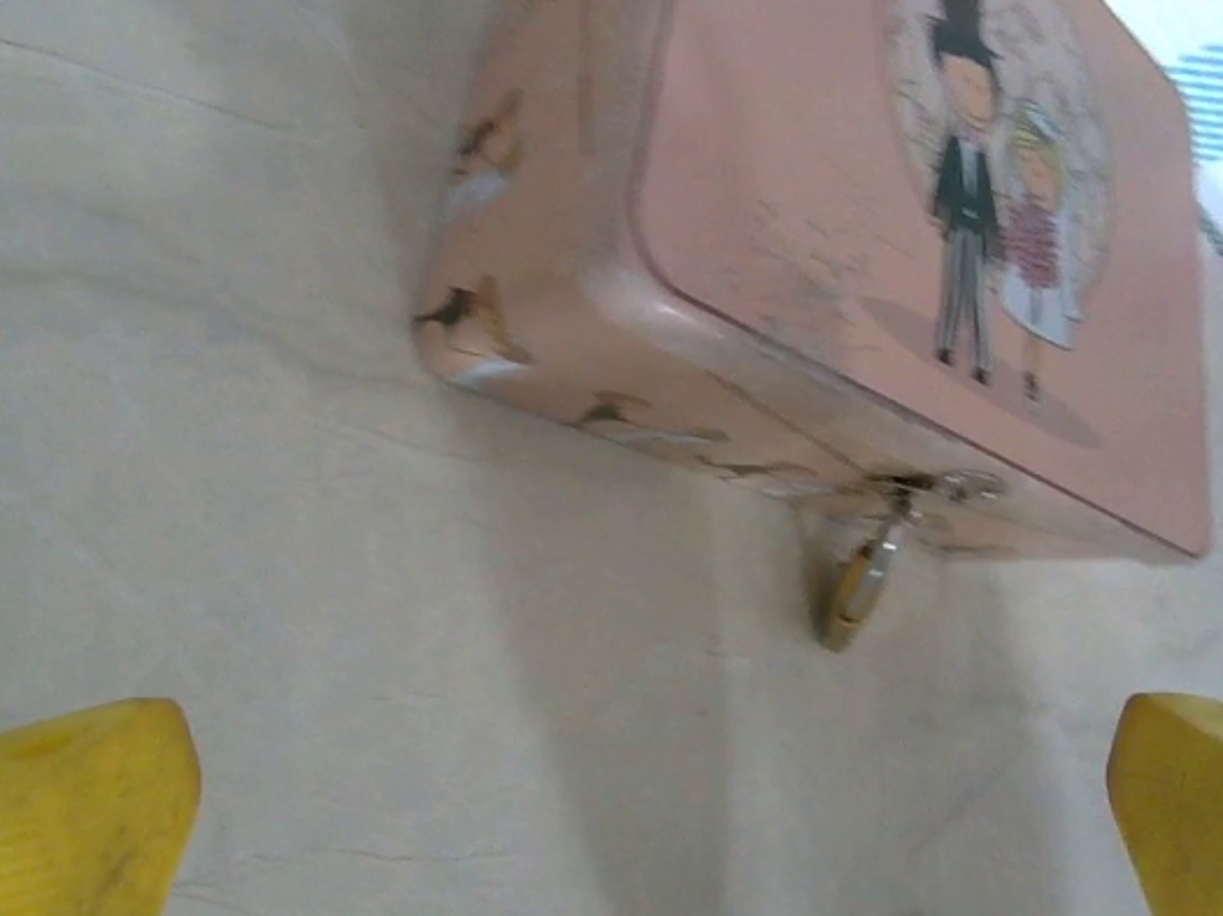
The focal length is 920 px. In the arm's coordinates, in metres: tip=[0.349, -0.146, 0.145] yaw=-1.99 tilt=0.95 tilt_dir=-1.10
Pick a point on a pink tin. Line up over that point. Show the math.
Pink tin: pixel (842, 238)
Where the gripper would land: (241, 688)
Error right in the picture ≈ 0.086 m
Error up in the picture ≈ 0.091 m
Picture right, in the arm's axes = (cos(yaw), sin(yaw)) = (cos(-1.99), sin(-1.99)) = (-0.407, -0.913)
Picture up, in the arm's axes = (-sin(yaw), cos(yaw)) = (0.913, -0.407)
Move = error right × picture right + error up × picture up = 0.086 × (-0.407, -0.913) + 0.091 × (0.913, -0.407) = (0.048, -0.116) m
Goal = tip + move = (0.349, -0.146) + (0.048, -0.116) = (0.397, -0.262) m
Length of the move = √(0.048² + (-0.116)²) = 0.126 m
Lined up before the move (within 0.02 m)? 0.126 ≥ 0.02, so no
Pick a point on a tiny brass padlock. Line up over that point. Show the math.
Tiny brass padlock: pixel (854, 591)
Where the gripper would land: (241, 688)
Error right in the picture ≈ 0.163 m
Error up in the picture ≈ 0.021 m
Picture right, in the arm's axes = (cos(yaw), sin(yaw)) = (cos(-1.99), sin(-1.99)) = (-0.407, -0.913)
Picture up, in the arm's axes = (-sin(yaw), cos(yaw)) = (0.913, -0.407)
Move = error right × picture right + error up × picture up = 0.163 × (-0.407, -0.913) + 0.021 × (0.913, -0.407) = (-0.047, -0.157) m
Goal = tip + move = (0.349, -0.146) + (-0.047, -0.157) = (0.302, -0.303) m
Length of the move = √((-0.047)² + (-0.157)²) = 0.164 m
Lined up before the move (within 0.02 m)? 0.164 ≥ 0.02, so no
